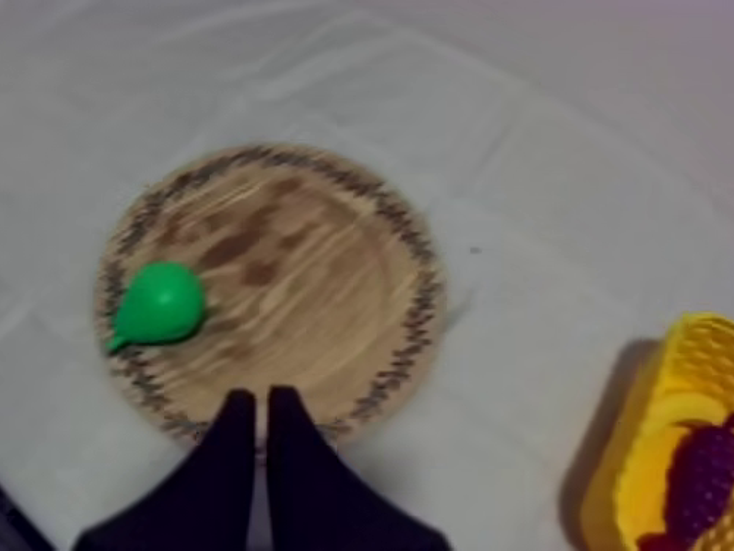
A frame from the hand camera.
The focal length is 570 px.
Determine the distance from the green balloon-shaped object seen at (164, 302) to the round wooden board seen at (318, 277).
13.8 cm

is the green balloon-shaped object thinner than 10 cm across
Yes

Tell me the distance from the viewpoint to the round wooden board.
49.6 cm

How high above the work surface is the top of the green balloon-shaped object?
5.5 cm

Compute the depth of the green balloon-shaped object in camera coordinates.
43.5 cm

